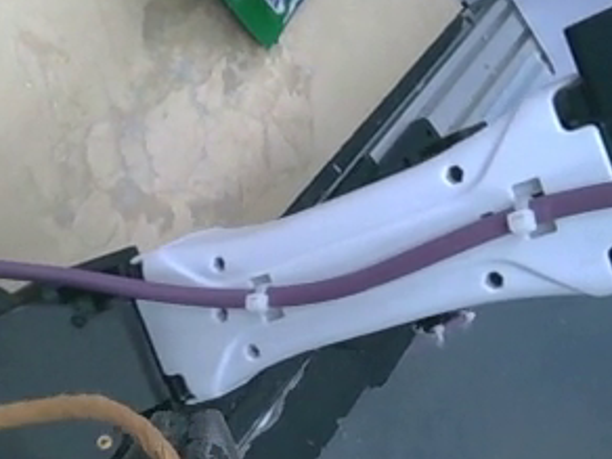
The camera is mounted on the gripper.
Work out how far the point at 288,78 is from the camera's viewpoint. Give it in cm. Looks like 62.7 centimeters.
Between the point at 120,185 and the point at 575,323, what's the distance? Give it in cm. It comes to 45.6 centimeters.
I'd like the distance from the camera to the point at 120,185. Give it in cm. Its depth is about 51.7 centimeters.
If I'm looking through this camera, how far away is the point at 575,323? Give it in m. The depth is 0.766 meters.
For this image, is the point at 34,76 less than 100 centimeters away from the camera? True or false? True.
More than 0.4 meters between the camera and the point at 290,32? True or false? True.
